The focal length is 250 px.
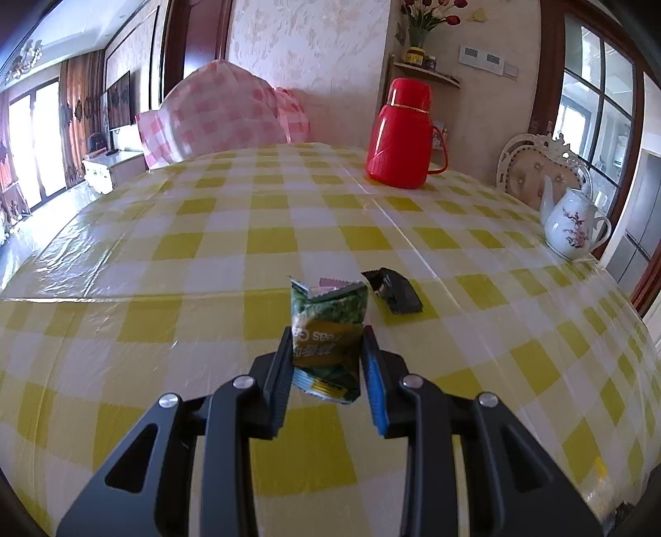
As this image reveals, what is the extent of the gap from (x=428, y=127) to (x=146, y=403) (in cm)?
58.6

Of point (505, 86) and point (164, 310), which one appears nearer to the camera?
point (164, 310)

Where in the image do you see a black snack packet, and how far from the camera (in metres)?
(394,291), 0.209 metres

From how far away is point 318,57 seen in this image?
875 millimetres

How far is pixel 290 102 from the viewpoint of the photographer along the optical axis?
102.1 cm

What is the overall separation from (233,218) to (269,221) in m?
0.052

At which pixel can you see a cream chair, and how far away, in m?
(533, 165), 0.865 m

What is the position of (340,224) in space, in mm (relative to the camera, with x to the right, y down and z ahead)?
(14, -62, 331)

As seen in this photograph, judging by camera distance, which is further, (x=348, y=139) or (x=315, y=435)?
(x=348, y=139)

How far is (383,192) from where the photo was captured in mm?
454

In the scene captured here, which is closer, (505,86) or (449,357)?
(449,357)

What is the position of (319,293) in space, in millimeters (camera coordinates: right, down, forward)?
(-5, 10, 115)

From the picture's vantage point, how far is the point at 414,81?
1.242 ft

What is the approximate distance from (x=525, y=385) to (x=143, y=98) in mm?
3197

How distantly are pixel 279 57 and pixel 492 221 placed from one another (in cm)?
127.7

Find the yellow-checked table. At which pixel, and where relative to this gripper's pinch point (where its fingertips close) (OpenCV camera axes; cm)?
[165, 264], offset (-17.4, -4.2, 9.8)

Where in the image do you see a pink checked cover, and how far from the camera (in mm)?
(223, 115), 825 mm

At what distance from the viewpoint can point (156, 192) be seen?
382 millimetres

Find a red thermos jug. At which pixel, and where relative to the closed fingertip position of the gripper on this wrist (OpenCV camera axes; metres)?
[398, 136], offset (0.137, -0.301, 0.309)

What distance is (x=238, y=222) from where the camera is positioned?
1.022 feet

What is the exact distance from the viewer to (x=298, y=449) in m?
0.119

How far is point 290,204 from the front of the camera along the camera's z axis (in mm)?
368

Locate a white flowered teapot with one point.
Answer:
[571, 225]
